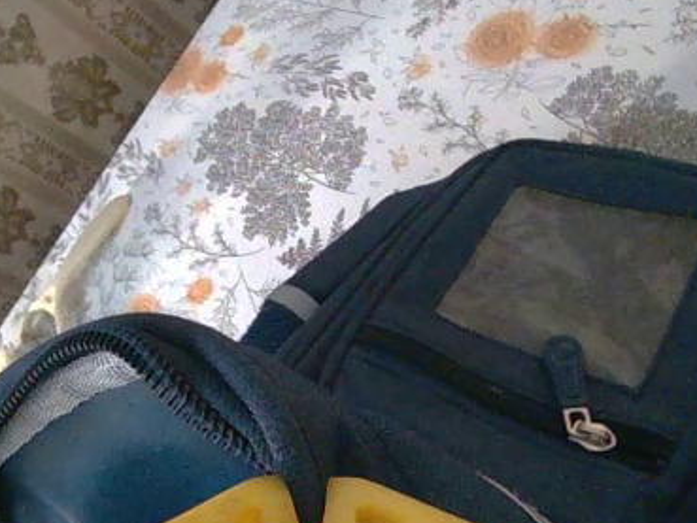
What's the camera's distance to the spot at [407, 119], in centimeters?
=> 46.1
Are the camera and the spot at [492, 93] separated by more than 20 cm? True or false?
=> true
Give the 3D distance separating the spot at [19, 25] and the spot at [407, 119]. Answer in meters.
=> 0.346
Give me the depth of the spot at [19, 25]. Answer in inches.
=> 22.9
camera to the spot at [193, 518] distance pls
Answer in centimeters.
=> 7.8
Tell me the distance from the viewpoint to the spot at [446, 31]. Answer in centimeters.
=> 47.2
